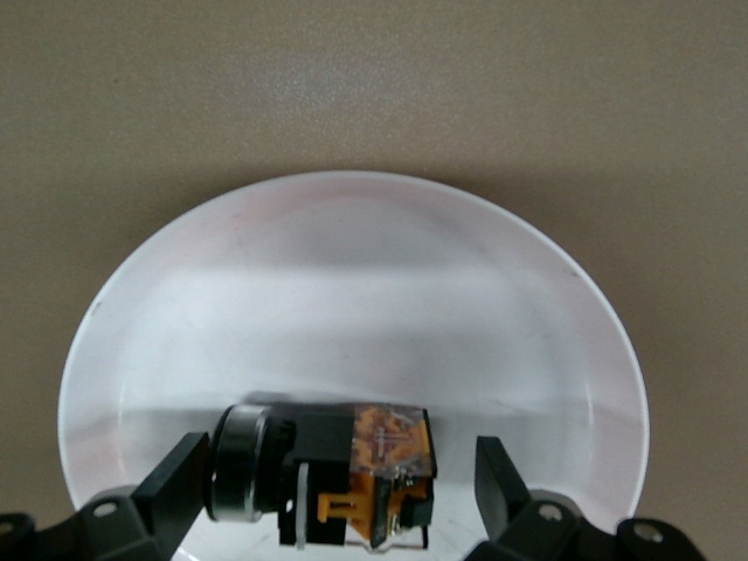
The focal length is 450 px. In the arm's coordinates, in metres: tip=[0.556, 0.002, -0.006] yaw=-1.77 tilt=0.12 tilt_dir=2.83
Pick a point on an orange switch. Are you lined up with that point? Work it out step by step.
Orange switch: pixel (339, 472)
Spot straight below the gripper: (347, 447)
Error right in the image ≈ 0.001 m
Error up in the image ≈ 0.015 m (measured parallel to the ground, though from here the point appears below the landing spot)
Image right, in the arm's axes = (cos(yaw), sin(yaw)) = (cos(-1.77), sin(-1.77)) = (-0.198, -0.980)
Image up, in the arm's axes = (-sin(yaw), cos(yaw)) = (0.980, -0.198)
Move = error right × image right + error up × image up = 0.001 × (-0.198, -0.980) + 0.015 × (0.980, -0.198) = (0.015, -0.004) m
Goal = tip + move = (0.556, 0.002) + (0.015, -0.004) = (0.571, -0.002) m
Distance to move = √(0.015² + (-0.004)²) = 0.016 m
Lined up (within 0.02 m)? 0.016 < 0.02, so yes
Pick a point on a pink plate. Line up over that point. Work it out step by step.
Pink plate: pixel (351, 291)
Spot straight below the gripper: (347, 447)
Error right in the image ≈ 0.003 m
Error up in the image ≈ 0.060 m
Image right, in the arm's axes = (cos(yaw), sin(yaw)) = (cos(-1.77), sin(-1.77)) = (-0.198, -0.980)
Image up, in the arm's axes = (-sin(yaw), cos(yaw)) = (0.980, -0.198)
Move = error right × image right + error up × image up = 0.003 × (-0.198, -0.980) + 0.060 × (0.980, -0.198) = (0.058, -0.015) m
Goal = tip + move = (0.556, 0.002) + (0.058, -0.015) = (0.614, -0.013) m
Distance to move = √(0.058² + (-0.015)²) = 0.060 m
Lined up to begin with (within 0.02 m)? 0.060 ≥ 0.02, so no
